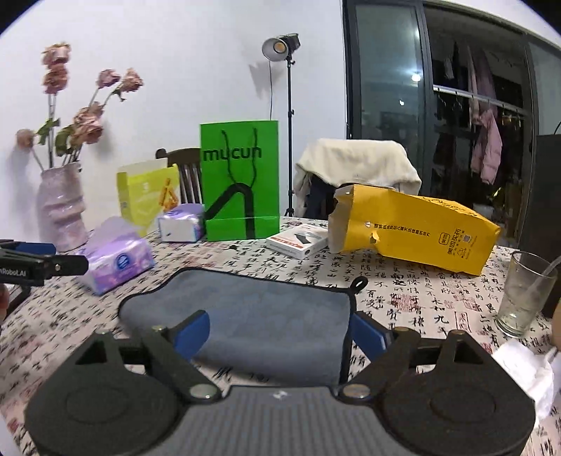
<question>Looking at this photo, what's the depth of the spot at 339,269, in cm?</question>
<answer>46.8 cm.</answer>
<question>Between the spot at 289,97 and the spot at 221,380, which is further from where the shot was taken?</question>
<answer>The spot at 289,97.</answer>
<question>Tell me how far it is between the spot at 485,181 and the spot at 328,276. (Unit: cm)</question>
<answer>246.7 cm.</answer>
<question>depth check: the spot at 328,276 beyond the spot at 475,180? Yes or no?</question>
<answer>No.</answer>
